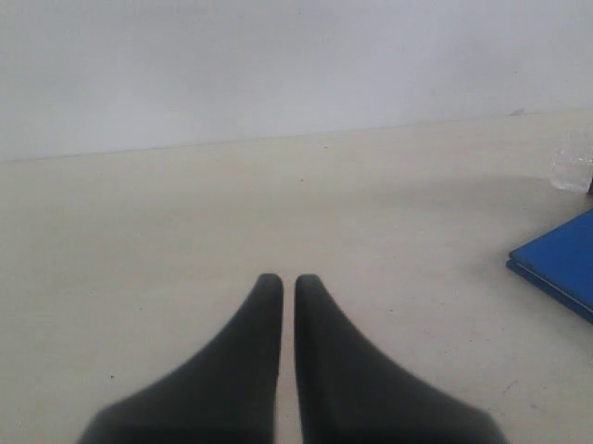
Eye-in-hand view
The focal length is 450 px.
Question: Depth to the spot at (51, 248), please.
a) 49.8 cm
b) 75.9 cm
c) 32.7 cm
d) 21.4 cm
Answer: a) 49.8 cm

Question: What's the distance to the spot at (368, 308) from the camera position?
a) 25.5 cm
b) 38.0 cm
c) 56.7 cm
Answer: b) 38.0 cm

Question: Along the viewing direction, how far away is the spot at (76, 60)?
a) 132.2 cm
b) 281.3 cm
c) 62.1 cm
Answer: c) 62.1 cm

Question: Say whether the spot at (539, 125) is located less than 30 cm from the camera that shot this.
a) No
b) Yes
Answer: a) No

